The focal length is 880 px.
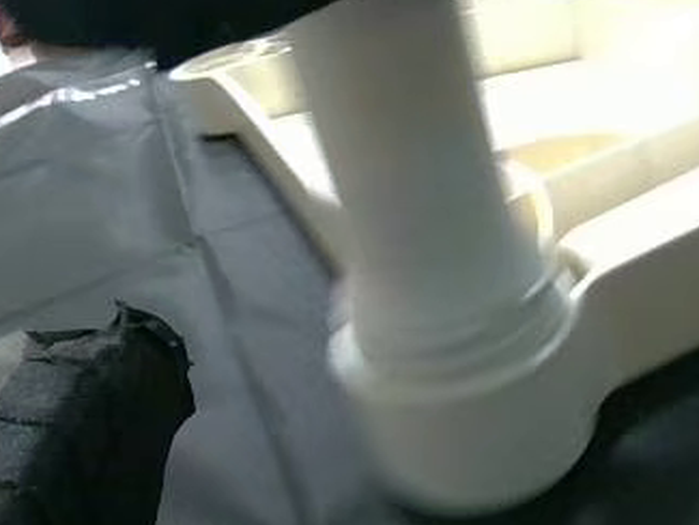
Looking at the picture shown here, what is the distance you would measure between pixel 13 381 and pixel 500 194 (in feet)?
0.366

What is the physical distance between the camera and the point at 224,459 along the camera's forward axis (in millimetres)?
251

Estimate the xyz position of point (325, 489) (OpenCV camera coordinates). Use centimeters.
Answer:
(-0.6, 5.9, 22.6)

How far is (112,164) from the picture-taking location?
524 mm

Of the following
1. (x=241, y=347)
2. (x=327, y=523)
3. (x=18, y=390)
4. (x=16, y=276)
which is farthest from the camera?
(x=16, y=276)

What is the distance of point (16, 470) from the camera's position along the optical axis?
0.070 m

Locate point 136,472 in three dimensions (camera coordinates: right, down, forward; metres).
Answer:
(-0.021, 0.021, 0.087)

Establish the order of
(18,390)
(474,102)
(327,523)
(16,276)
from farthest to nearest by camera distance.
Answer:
(16,276) > (327,523) > (474,102) > (18,390)

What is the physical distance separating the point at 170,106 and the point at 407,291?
1.463ft

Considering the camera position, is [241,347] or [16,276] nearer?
[241,347]

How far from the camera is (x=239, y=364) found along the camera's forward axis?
293 millimetres

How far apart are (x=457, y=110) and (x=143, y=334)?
0.082 meters

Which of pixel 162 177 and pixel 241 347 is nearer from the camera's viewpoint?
pixel 241 347

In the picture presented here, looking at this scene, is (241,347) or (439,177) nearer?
(439,177)

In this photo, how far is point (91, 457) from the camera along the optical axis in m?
0.078

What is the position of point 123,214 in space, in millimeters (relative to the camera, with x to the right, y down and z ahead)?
(-114, -24, 449)

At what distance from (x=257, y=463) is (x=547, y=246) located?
10.7 centimetres

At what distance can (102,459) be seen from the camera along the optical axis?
0.080 m

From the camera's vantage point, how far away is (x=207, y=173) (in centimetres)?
46.0

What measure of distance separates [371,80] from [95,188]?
14.78 inches

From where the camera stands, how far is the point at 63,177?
0.529 meters

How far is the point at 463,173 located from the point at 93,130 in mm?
479

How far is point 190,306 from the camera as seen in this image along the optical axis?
1.115 ft
